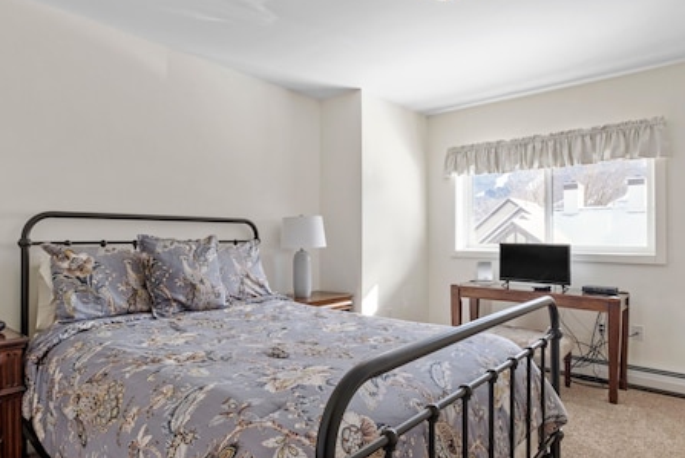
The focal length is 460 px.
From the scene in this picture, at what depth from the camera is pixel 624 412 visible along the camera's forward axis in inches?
119

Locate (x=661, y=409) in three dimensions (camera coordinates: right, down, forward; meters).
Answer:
(2.06, 1.18, 3.08)

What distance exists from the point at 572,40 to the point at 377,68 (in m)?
1.27

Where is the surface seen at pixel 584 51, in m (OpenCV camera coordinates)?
(1.63, -1.20, 3.20)

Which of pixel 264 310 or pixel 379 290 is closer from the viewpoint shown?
pixel 264 310

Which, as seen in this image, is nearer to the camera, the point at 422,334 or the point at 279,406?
the point at 279,406

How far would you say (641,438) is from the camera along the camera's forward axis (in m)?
2.64

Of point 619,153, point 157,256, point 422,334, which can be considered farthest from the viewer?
point 619,153

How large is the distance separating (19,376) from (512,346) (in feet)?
6.84

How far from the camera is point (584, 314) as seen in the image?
12.5ft

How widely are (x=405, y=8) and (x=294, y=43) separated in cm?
78

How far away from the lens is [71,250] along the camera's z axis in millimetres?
2286

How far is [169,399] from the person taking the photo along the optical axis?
127cm

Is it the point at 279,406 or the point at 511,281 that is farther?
the point at 511,281

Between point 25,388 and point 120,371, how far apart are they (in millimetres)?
768

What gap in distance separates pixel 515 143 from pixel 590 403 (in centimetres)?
215

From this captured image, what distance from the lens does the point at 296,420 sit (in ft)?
3.57

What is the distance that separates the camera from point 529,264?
384 cm

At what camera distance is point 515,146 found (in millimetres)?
4107

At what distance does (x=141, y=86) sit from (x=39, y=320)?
155 cm

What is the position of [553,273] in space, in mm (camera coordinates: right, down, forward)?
(1662, 353, 3715)

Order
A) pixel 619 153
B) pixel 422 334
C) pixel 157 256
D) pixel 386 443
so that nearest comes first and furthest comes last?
pixel 386 443, pixel 422 334, pixel 157 256, pixel 619 153

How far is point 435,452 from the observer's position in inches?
49.3
